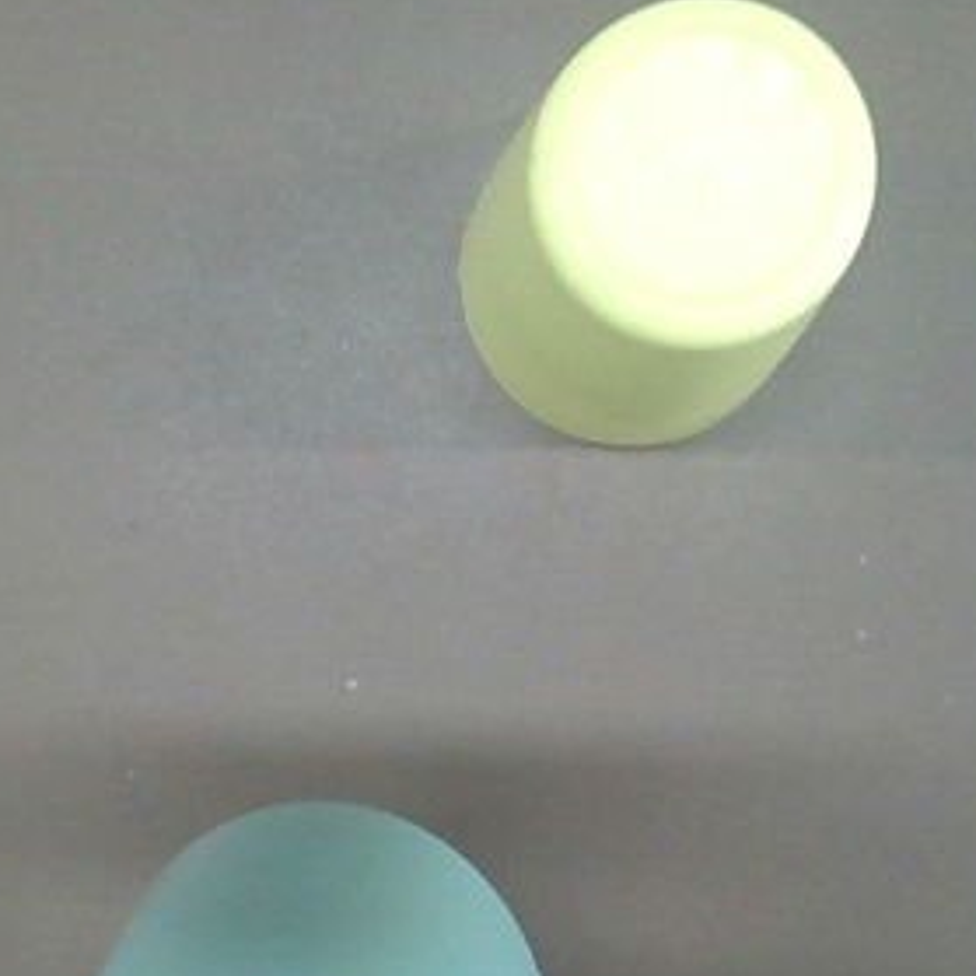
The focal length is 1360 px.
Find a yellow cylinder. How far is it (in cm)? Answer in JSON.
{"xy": [673, 215], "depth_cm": 21.9}
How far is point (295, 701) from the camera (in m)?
0.314
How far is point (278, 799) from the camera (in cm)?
31.6
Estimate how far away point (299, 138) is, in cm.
30.2
